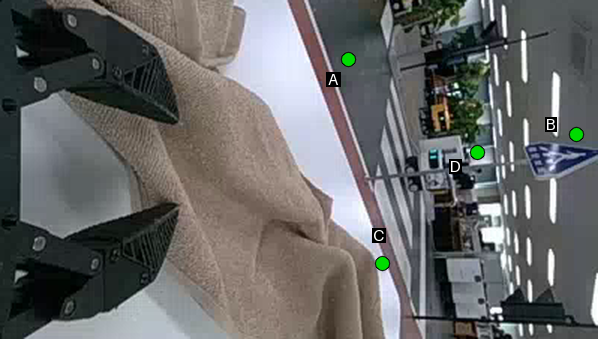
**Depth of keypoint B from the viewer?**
About 5.22 m

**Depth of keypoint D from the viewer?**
About 11.29 m

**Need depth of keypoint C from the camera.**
About 0.74 m

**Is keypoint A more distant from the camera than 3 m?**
Yep

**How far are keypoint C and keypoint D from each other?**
About 12.16 m

